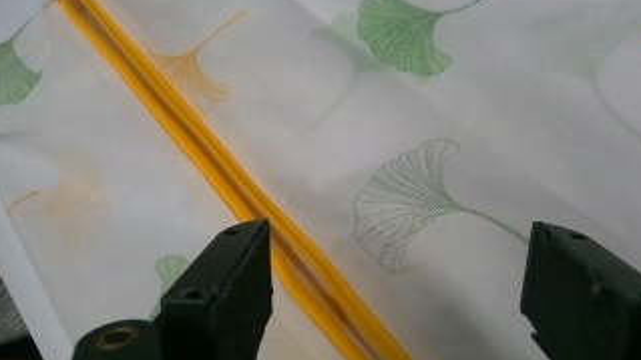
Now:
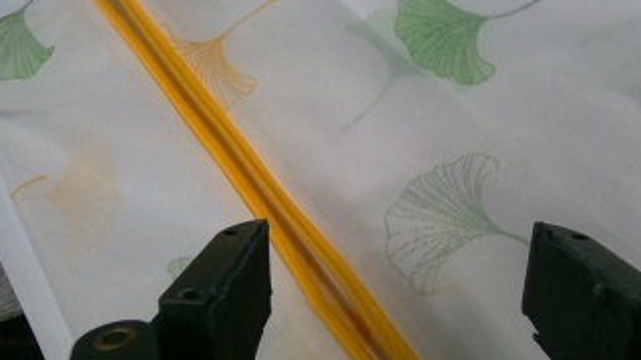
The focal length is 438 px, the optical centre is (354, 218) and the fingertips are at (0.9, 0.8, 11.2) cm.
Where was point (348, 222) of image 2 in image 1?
[319, 211]
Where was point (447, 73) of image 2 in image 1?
[407, 67]
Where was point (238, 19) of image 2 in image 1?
[211, 32]
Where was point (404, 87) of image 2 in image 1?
[368, 83]
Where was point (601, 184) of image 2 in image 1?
[556, 158]
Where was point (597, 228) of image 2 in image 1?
[555, 201]
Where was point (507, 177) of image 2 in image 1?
[467, 159]
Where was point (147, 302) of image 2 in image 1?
[138, 302]
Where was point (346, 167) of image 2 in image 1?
[316, 161]
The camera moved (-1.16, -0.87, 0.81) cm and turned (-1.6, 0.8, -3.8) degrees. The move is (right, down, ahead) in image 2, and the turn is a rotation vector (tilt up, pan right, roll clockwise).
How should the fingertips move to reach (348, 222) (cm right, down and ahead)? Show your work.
Same point in image 1: (319, 211)
Lens distortion: small
With the camera's turn undone = (319, 211) rotated by (1.6, -0.8, 3.8) degrees = (314, 196)
Shift in x = 314 - 348 = -34 px
Pixels from centre = 314 - 354 = -40 px
Depth = (focal length * move right - pixels from centre * move ahead) / shift = (438 * (-1.16) - (-40) * 0.81) / (-34) = (-508.08 - (-32.4)) / (-34) = -475.68 / (-34) = 14.0 cm
Right of the camera = (x - centre x) * depth / focal length = (348 - 354) * 14.0 / 438 = -0.2 cm
Down from the camera = (y - centre y) * depth / focal length = (222 - 218) * 14.0 / 438 = 0.1 cm
Offset = (right, down, depth) - fingertips = (-0.2, 0.1, 14.0) - (0.9, 0.8, 11.2) = (-1.1, -0.7, 2.8) cm
Would closing now pinch that exact spot? no
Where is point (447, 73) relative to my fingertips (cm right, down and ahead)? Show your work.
Same point in image 1: (407, 67)
Lens distortion: small
With the camera's turn undone = (407, 67) rotated by (1.6, -0.8, 3.8) degrees = (412, 57)
Shift in x = 412 - 447 = -35 px
Pixels from centre = 412 - 354 = 58 px
Depth = (focal length * move right - pixels from centre * move ahead) / shift = (438 * (-1.16) - 58 * 0.81) / (-35) = (-508.08 - 46.98) / (-35) = -555.06 / (-35) = 15.9 cm
Right of the camera = (x - centre x) * depth / focal length = (447 - 354) * 15.9 / 438 = 3.4 cm
Down from the camera = (y - centre y) * depth / focal length = (73 - 218) * 15.9 / 438 = -5.3 cm
Offset = (right, down, depth) - fingertips = (3.4, -5.3, 15.9) - (0.9, 0.8, 11.2) = (2.5, -6.1, 4.7) cm
Would closing now pinch that exact spot? no
